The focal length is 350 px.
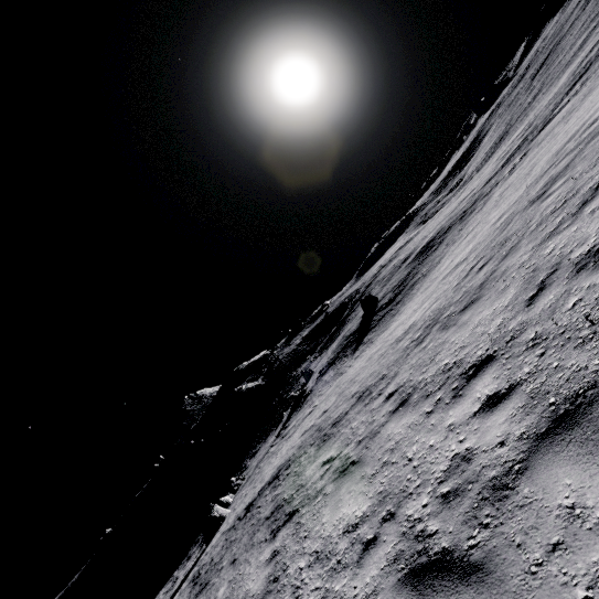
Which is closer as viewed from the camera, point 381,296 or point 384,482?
point 384,482

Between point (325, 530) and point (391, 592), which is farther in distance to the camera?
point (325, 530)

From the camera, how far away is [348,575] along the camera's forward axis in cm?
407

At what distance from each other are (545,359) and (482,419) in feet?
3.12

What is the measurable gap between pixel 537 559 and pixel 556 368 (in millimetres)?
1877

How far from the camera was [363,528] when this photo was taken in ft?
14.9

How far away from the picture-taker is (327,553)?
16.3ft

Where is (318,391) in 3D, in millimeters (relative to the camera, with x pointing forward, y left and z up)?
(23807, -1360, -6280)

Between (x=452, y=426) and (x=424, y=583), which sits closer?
(x=424, y=583)

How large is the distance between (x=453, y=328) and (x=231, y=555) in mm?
9755

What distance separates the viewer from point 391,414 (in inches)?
274

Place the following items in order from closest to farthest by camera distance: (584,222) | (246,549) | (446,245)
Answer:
(584,222) < (246,549) < (446,245)

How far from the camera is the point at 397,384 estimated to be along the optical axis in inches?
319

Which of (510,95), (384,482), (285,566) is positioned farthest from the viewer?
(510,95)

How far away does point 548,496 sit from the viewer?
8.06ft

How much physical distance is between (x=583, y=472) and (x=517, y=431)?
2.94 feet

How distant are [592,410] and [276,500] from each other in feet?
32.9

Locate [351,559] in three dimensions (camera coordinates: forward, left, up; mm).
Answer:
(4249, -657, -3238)

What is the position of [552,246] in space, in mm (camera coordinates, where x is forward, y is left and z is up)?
(5814, -4282, 885)

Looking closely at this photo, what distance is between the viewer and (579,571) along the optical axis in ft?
6.33

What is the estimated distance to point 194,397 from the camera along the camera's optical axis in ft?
247

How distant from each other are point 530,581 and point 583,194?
21.8 ft

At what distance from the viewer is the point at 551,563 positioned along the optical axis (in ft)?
6.92
